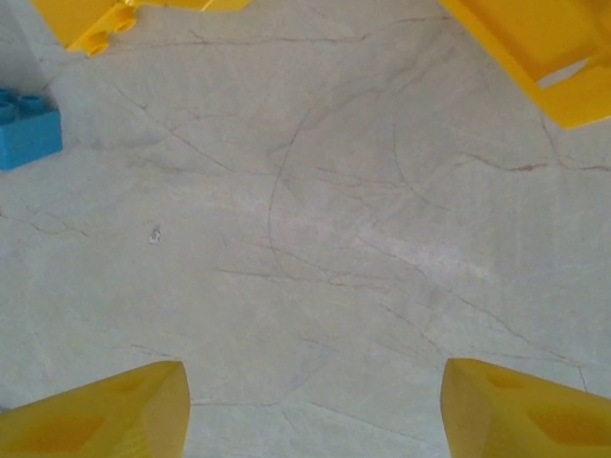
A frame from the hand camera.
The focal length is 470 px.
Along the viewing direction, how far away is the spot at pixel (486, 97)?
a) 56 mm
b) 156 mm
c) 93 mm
b)
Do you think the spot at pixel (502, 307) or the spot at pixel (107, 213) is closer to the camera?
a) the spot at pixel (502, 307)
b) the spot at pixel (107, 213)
a)
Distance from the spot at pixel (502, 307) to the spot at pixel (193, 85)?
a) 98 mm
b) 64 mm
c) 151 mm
c)
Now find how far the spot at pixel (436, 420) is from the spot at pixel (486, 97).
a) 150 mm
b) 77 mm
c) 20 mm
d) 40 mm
a)
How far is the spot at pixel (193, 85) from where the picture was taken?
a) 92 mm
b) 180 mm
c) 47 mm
b)
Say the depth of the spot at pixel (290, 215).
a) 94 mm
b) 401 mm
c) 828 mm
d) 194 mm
d)
